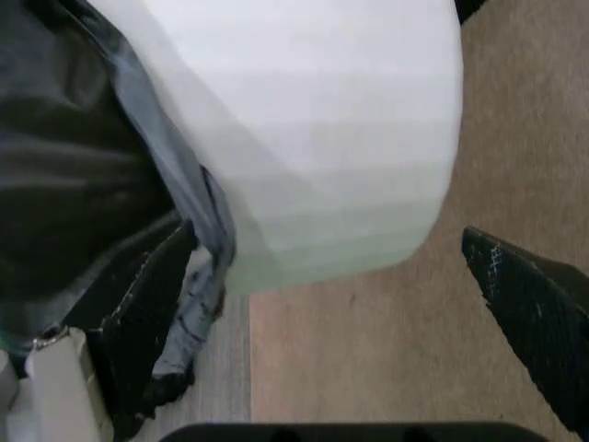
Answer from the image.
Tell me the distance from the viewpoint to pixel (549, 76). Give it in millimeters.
Looks like 439 millimeters.
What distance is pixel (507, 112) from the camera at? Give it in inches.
Its depth is about 19 inches.
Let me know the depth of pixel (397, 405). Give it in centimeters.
It's roughly 50 centimeters from the lens.
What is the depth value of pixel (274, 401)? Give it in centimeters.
I'd estimate 73 centimeters.
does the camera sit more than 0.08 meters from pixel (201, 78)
yep
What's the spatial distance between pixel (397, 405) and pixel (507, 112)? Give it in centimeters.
I get 41 centimeters.
